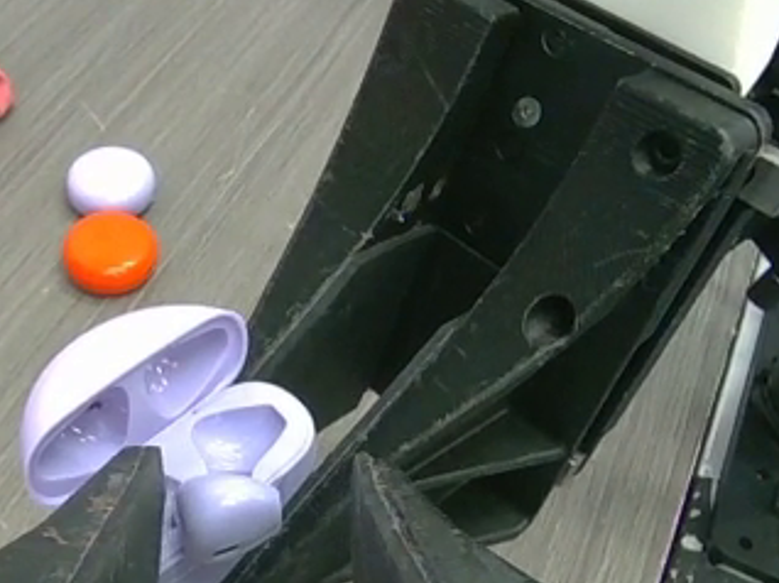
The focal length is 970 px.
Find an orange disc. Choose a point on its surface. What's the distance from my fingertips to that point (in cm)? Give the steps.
Where the fingertips would meet: pixel (251, 471), depth ≈ 14.9 cm
Orange disc: pixel (109, 248), depth ≈ 49.5 cm
Forward = object depth - fingertip depth = 49.5 - 14.9 = 34.6 cm
Right of the fingertips ≈ -7.8 cm
Down from the fingertips ≈ -7.5 cm
Straight-line distance = √(forward² + right² + down²) = √(34.6² + (-7.8)² + (-7.5)²) = 36.3 cm
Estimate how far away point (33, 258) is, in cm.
51.6
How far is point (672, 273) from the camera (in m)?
0.170
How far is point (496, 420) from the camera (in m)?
0.198
